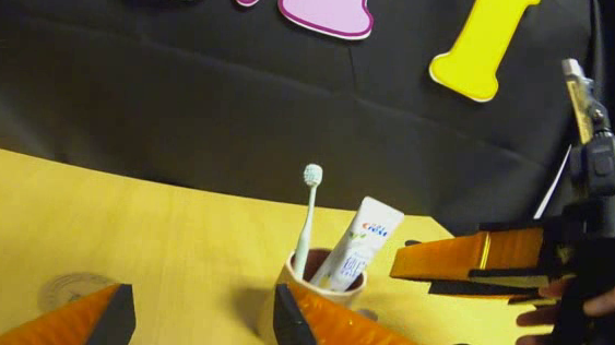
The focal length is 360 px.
Q1. At what distance from the camera does the spot at (22,61) appear? (in meters)
A1. 0.350

Q2. Less than 0.2 meters from the camera: is that where the spot at (256,292) is? Yes or no?
A2. no

Q3. Depth to the spot at (130,1), please. (in meters)
A3. 0.357

Q4. Give me the depth of the spot at (400,186). (in meters)
A4. 0.700

